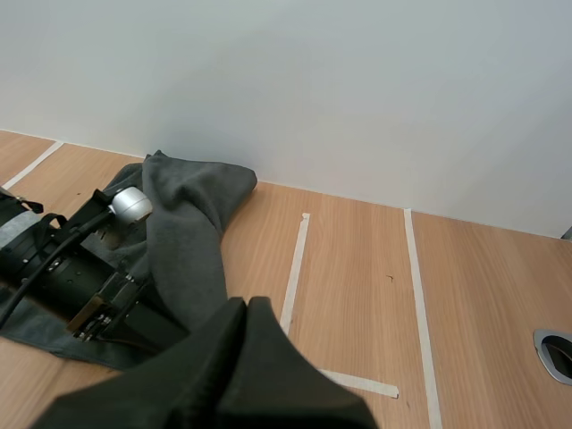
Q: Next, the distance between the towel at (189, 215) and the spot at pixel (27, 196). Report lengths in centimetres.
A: 26.1cm
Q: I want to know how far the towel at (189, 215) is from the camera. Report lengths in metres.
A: 0.445m
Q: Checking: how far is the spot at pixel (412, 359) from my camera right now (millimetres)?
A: 386mm
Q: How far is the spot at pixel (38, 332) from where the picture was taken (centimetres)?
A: 35.2cm
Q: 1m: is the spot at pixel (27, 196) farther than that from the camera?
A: no
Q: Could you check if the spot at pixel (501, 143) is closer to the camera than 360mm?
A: no
